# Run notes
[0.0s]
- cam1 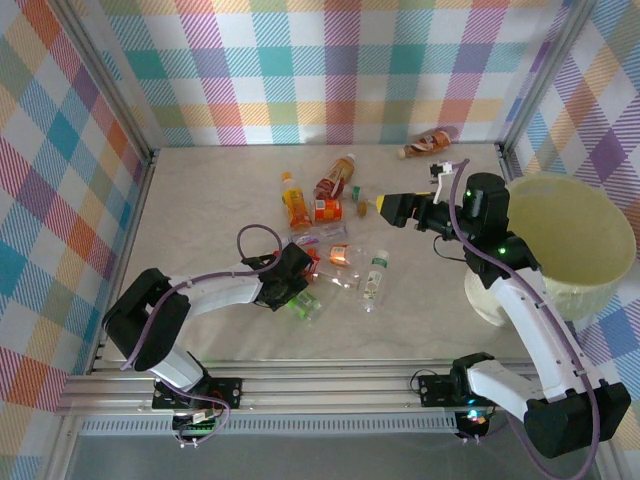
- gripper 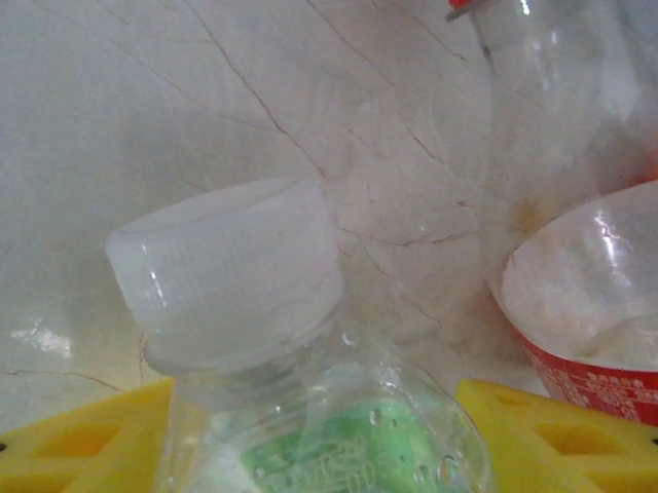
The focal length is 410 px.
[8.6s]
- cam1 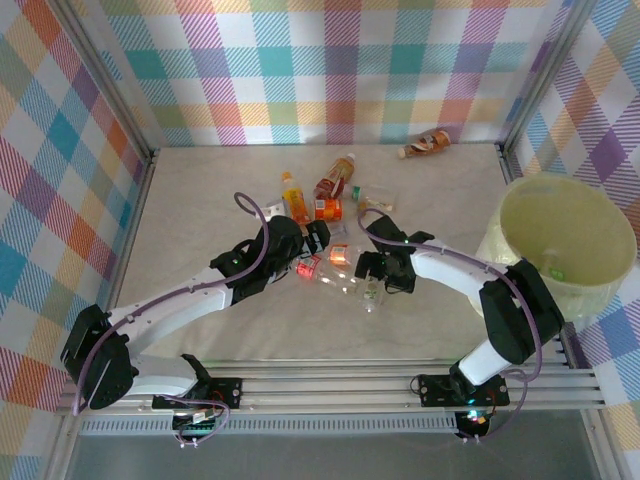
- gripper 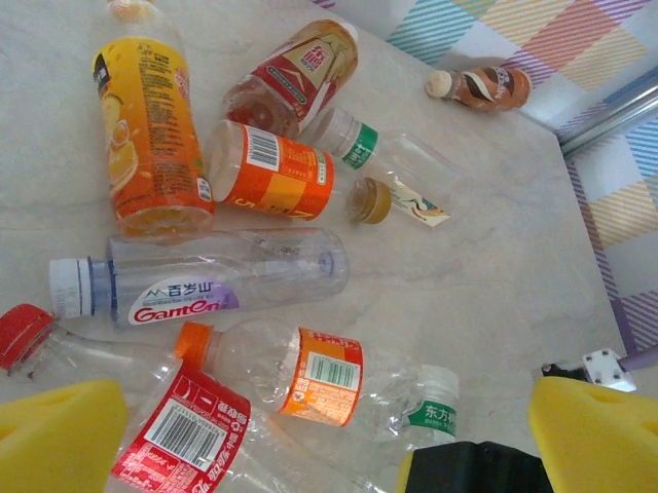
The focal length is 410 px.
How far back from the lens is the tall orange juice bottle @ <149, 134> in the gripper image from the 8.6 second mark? 23.9 centimetres
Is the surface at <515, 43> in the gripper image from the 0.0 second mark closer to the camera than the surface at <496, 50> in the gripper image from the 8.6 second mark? yes
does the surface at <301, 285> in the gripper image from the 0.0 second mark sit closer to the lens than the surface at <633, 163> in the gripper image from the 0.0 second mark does yes
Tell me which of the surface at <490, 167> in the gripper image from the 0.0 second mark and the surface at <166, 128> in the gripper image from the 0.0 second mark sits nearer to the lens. the surface at <166, 128> in the gripper image from the 0.0 second mark
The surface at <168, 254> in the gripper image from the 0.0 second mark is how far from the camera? 7.6 centimetres
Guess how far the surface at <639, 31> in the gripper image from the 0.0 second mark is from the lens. 11.0 centimetres
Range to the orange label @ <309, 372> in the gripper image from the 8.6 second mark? 23.3 centimetres
